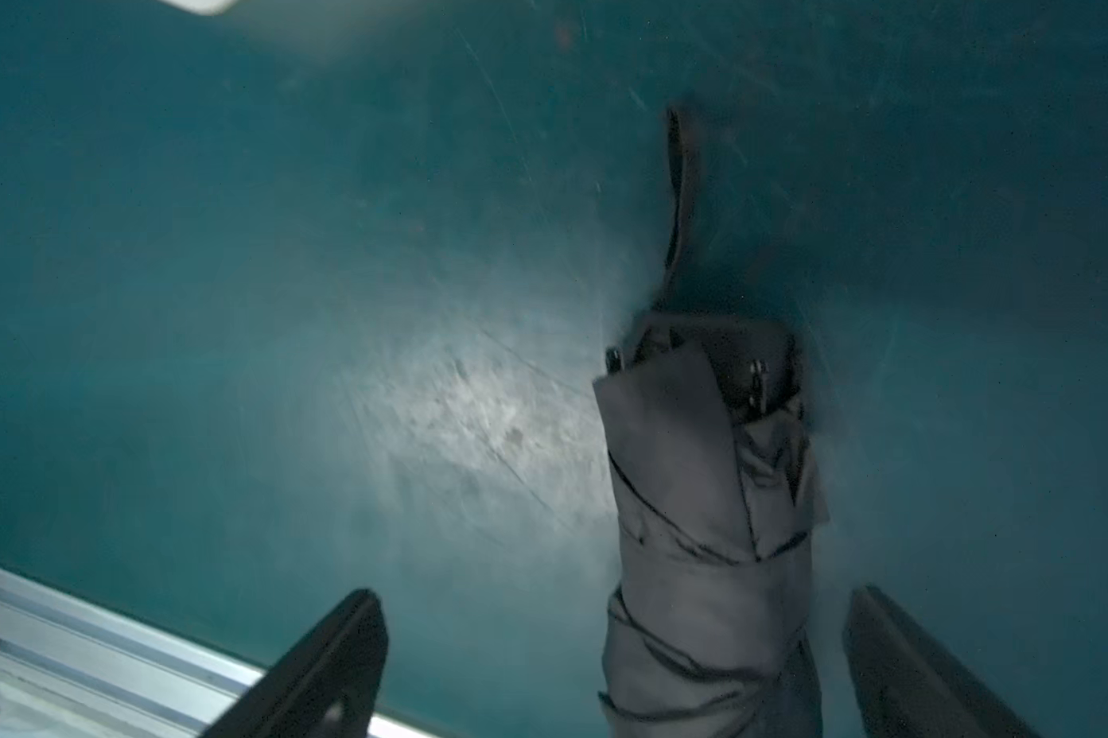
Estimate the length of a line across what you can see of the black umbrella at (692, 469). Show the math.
Real size ≈ 6.1 cm
Edges: (610, 471), (815, 467)
Size in pixels = √((815 − 610)² + (471 − 467)²) = 205 px
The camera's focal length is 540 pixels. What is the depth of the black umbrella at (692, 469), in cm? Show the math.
Depth = focal length × real size ÷ size in pixels = 540 × 6.1 ÷ 205 = 16.1 cm
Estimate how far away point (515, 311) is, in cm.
21.3
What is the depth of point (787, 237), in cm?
19.1
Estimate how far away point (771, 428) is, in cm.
15.2
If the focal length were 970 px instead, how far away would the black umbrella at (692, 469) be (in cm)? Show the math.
Depth = focal length × real size ÷ size in pixels = 970 × 6.1 ÷ 205 = 28.9 cm
